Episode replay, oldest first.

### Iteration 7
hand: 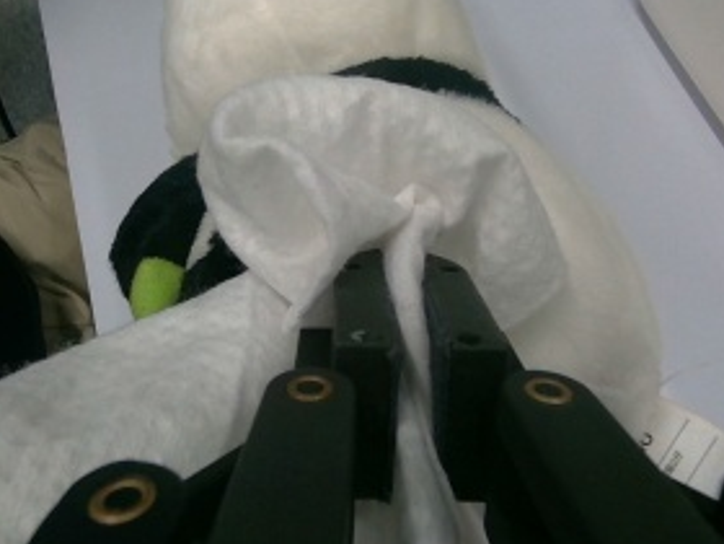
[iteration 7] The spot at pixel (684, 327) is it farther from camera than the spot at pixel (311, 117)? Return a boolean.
true
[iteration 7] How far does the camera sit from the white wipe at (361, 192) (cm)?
11.7 cm

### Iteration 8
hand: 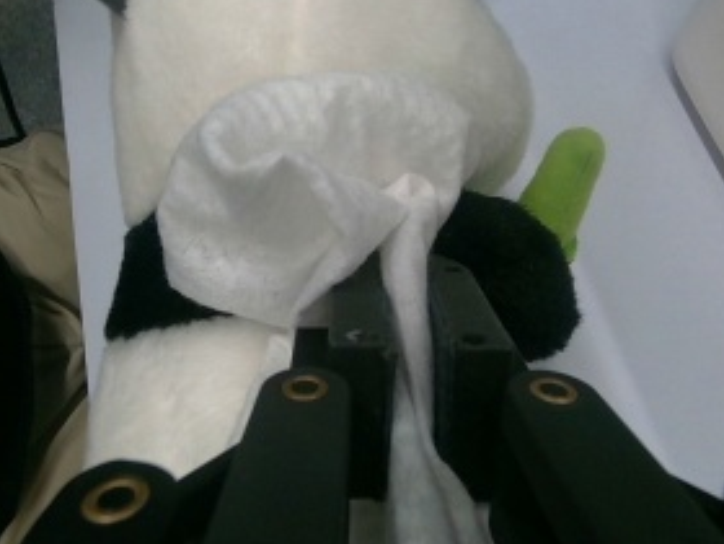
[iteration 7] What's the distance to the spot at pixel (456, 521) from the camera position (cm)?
7.4 cm
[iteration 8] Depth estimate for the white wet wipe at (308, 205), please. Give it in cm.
9.3 cm

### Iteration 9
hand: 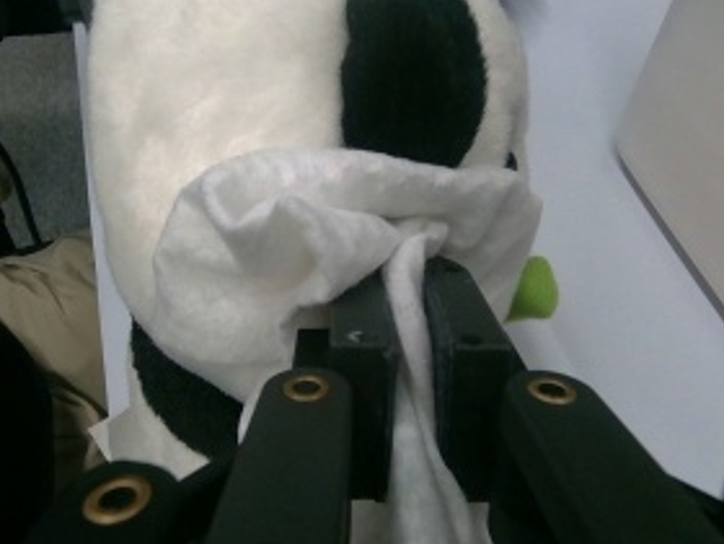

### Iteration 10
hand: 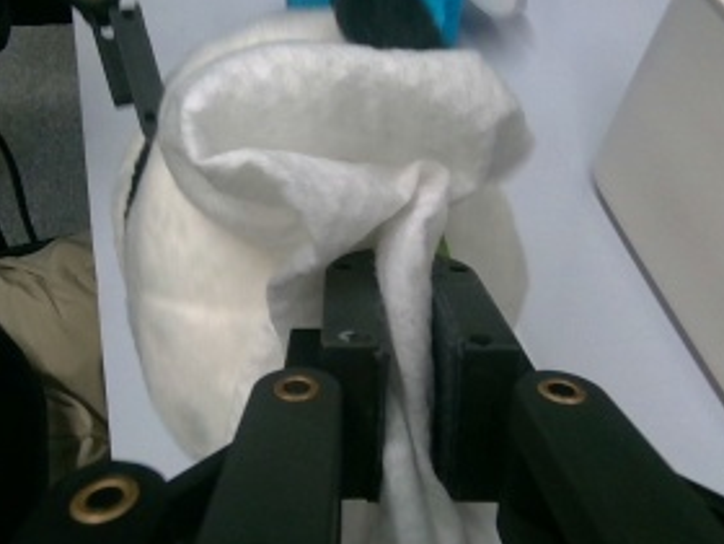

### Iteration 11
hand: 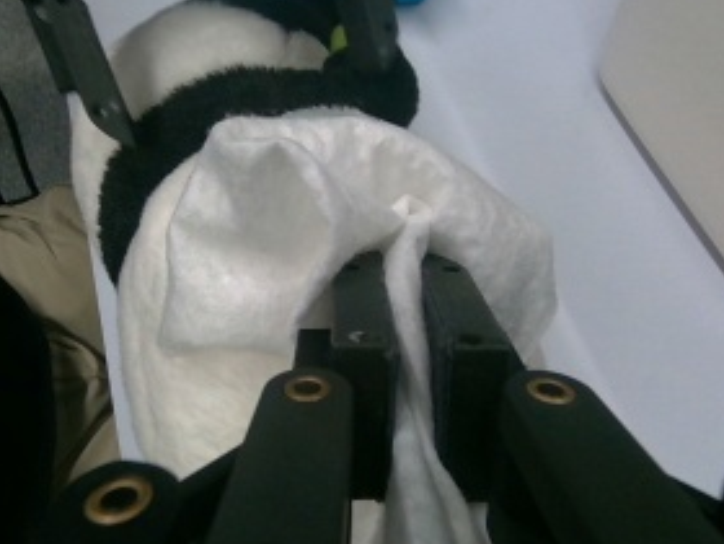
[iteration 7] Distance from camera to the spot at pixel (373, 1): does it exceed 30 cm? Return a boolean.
false
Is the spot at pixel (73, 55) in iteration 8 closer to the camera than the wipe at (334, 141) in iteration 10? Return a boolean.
false

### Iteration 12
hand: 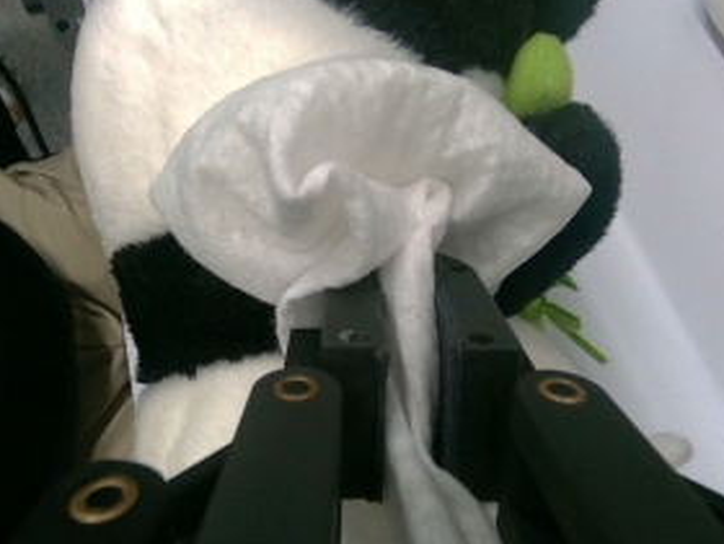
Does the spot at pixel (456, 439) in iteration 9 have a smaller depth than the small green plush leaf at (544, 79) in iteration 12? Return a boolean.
true
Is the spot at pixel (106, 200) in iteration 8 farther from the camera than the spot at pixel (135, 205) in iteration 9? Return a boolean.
true
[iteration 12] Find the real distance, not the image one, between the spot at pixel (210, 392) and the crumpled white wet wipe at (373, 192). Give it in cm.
5.2 cm
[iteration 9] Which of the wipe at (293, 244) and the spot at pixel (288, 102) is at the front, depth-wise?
the wipe at (293, 244)
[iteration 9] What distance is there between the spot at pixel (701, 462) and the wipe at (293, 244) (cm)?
25.0 cm
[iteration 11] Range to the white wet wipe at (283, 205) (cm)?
9.4 cm
